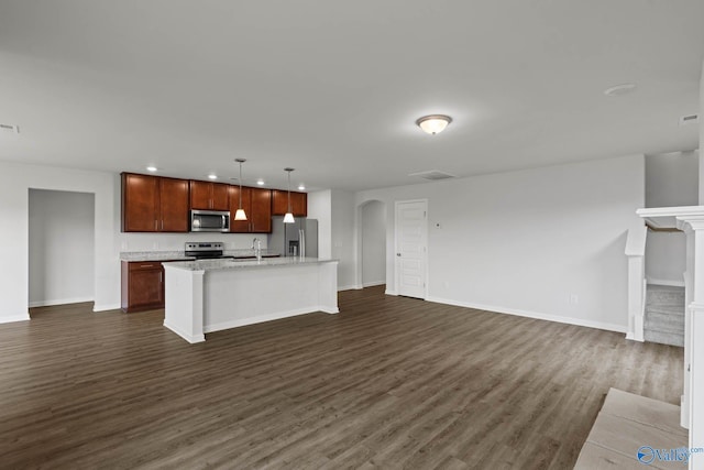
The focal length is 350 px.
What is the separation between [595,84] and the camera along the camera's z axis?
8.35 feet

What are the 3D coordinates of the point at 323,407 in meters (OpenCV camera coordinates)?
(-0.22, 1.33, 2.72)

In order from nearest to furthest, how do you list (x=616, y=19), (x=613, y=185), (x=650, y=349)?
(x=616, y=19) → (x=650, y=349) → (x=613, y=185)

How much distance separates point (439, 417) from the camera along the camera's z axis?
2578 millimetres

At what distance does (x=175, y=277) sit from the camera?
479cm

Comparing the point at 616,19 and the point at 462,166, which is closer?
the point at 616,19

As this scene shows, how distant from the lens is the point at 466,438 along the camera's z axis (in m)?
2.32

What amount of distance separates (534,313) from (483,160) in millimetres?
2603

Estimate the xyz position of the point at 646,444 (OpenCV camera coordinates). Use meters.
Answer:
(1.87, 1.33, 2.24)

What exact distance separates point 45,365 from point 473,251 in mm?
6071

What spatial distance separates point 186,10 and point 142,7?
200 millimetres

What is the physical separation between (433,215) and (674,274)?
3.83m

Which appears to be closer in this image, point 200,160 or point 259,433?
point 259,433

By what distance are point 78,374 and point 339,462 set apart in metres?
2.80

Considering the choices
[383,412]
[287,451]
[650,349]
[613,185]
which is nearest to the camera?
[287,451]

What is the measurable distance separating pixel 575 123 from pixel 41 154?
653cm

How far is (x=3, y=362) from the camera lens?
11.9 feet

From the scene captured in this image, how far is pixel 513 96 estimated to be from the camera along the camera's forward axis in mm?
2775

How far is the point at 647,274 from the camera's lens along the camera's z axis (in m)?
5.76

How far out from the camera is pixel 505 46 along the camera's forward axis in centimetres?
206

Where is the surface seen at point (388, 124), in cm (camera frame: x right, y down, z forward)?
(37, -109, 350)

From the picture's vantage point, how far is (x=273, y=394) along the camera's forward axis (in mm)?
2938

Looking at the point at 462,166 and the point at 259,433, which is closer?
the point at 259,433
